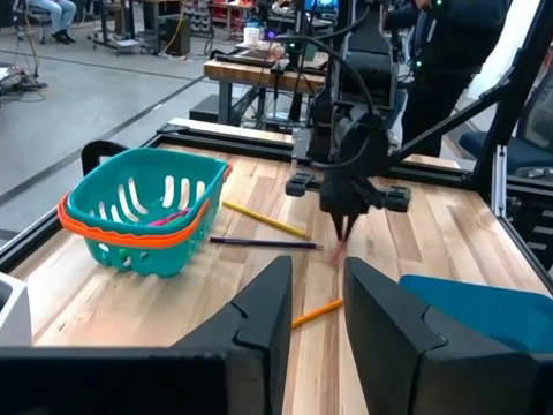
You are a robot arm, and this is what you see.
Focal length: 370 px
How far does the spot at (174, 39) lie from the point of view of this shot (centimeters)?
598.3

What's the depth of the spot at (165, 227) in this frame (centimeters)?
41.7

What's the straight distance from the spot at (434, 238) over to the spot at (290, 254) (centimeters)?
26.3

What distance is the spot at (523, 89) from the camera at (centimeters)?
69.0

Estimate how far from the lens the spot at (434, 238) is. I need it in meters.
0.628

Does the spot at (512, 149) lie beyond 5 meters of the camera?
No.

